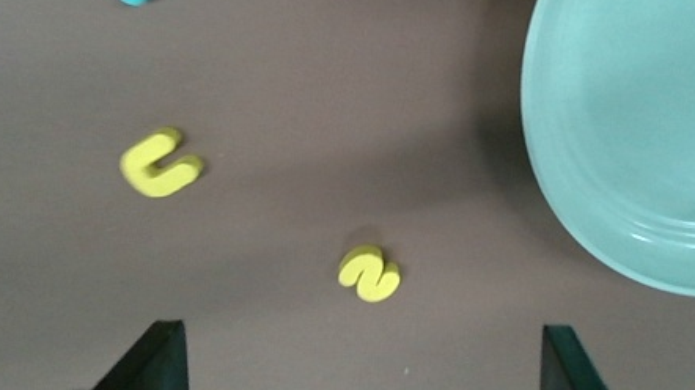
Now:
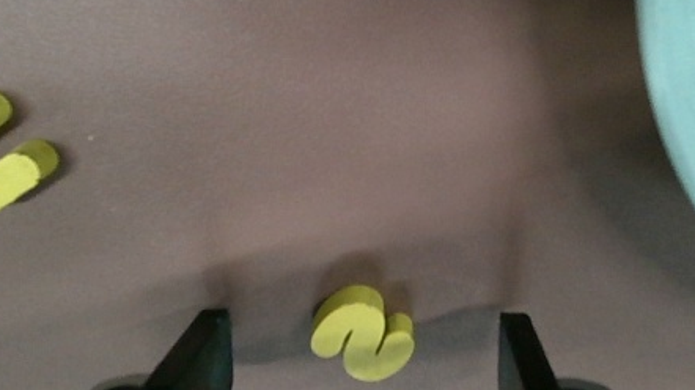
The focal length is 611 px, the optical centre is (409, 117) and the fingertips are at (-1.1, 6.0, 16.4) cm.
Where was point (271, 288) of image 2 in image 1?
[316, 243]
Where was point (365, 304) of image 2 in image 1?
[372, 255]
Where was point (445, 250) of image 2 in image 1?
[419, 223]
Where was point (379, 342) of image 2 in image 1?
[379, 277]
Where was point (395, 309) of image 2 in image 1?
[389, 258]
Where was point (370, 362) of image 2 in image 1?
[372, 290]
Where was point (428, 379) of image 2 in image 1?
[406, 301]
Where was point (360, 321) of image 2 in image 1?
[368, 265]
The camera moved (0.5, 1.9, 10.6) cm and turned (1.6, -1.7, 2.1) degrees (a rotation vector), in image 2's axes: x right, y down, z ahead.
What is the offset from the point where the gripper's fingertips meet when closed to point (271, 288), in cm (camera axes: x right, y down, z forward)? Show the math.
Match in image 1: (316, 243)
Lens distortion: small
Without the rotation = (316, 243) rotated by (-1.6, 1.7, -2.1) degrees = (339, 263)
Parallax in x = 339 - 271 = 68 px
Pixels from centre = 339 - 409 = -70 px
Depth = (focal length * move right - pixels from centre * move ahead) / parallax = (611 * 0.5 - (-70) * 10.6) / 68 = (305.5 - (-742)) / 68 = 1047.5 / 68 = 15.4 cm
Right of the camera = (x - centre x) * depth / focal length = (271 - 409) * 15.4 / 611 = -3.5 cm
Down from the camera = (y - centre y) * depth / focal length = (288 - 117) * 15.4 / 611 = 4.3 cm
Offset = (right, down, depth) - fingertips = (-3.5, 4.3, 15.4) - (-1.1, 6.0, 16.4) = (-2.4, -1.7, -1.0) cm
If I closed now, would that point be between the fingertips? maybe
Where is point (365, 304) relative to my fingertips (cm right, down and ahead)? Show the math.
Match in image 1: (372, 255)
Lens distortion: small
Without the rotation = (372, 255) rotated by (-1.6, 1.7, -2.1) degrees = (395, 274)
Parallax in x = 395 - 365 = 30 px
Pixels from centre = 395 - 409 = -14 px
Depth = (focal length * move right - pixels from centre * move ahead) / parallax = (611 * 0.5 - (-14) * 10.6) / 30 = (305.5 - (-148.4)) / 30 = 453.9 / 30 = 15.1 cm
Right of the camera = (x - centre x) * depth / focal length = (365 - 409) * 15.1 / 611 = -1.1 cm
Down from the camera = (y - centre y) * depth / focal length = (304 - 117) * 15.1 / 611 = 4.6 cm
Offset = (right, down, depth) - fingertips = (-1.1, 4.6, 15.1) - (-1.1, 6.0, 16.4) = (0.0, -1.4, -1.3) cm
If I closed now, would that point be between the fingertips? maybe
